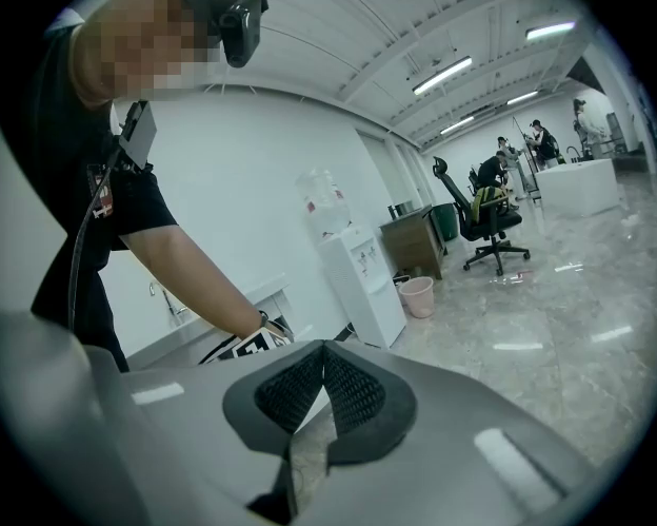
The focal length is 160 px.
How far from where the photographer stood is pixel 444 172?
4.176 feet

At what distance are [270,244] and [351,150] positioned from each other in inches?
74.00

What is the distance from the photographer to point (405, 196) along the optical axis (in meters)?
3.29

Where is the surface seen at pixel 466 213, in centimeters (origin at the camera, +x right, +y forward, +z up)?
(130.2, 117.7, 46.1)

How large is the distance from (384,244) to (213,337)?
190.1 cm

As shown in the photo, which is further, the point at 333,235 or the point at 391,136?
the point at 391,136

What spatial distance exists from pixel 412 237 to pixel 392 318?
0.95 meters

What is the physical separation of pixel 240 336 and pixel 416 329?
120.2 centimetres

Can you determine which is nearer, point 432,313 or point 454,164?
point 432,313

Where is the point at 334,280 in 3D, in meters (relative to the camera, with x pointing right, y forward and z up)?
(0.041, 1.129, -0.128)

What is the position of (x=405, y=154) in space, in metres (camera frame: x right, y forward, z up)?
(2.321, 3.912, 3.234)

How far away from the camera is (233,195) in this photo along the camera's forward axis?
98.2cm

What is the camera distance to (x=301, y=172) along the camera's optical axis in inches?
54.43

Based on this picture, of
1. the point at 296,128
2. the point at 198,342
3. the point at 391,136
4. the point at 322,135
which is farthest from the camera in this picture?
the point at 391,136

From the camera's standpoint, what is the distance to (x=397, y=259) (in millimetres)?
1825

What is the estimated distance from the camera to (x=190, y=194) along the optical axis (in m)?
0.80

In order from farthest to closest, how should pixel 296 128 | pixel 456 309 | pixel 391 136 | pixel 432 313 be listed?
pixel 391 136, pixel 296 128, pixel 432 313, pixel 456 309

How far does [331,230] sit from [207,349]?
3.023ft

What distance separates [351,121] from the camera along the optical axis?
2.24 m

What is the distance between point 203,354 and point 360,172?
2392 mm

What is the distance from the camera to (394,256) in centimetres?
183.4

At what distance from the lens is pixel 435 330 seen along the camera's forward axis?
94.4 centimetres

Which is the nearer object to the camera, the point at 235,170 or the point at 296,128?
the point at 235,170
